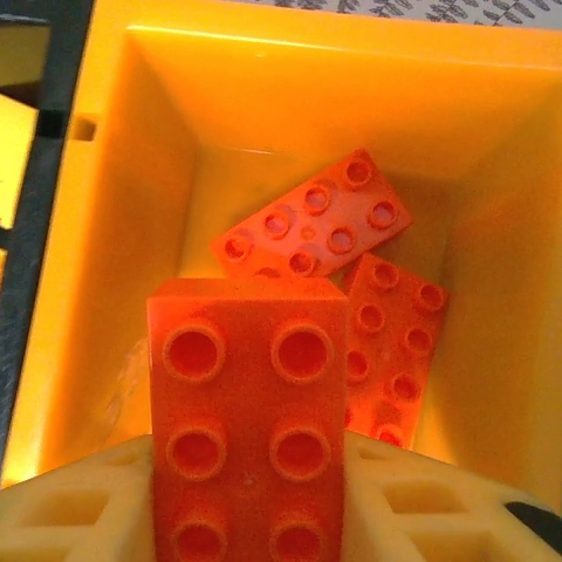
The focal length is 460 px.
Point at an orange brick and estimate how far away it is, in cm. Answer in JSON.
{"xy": [248, 351], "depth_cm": 7.1}
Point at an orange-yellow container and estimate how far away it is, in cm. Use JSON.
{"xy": [214, 104], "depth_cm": 13.8}
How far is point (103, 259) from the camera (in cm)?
11.8
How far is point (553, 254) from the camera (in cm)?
9.4
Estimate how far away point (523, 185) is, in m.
0.108
